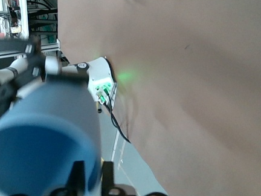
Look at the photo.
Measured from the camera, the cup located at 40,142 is 19.0 cm away.
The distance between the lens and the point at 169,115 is 77.7 cm.
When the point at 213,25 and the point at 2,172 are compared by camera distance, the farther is the point at 213,25.
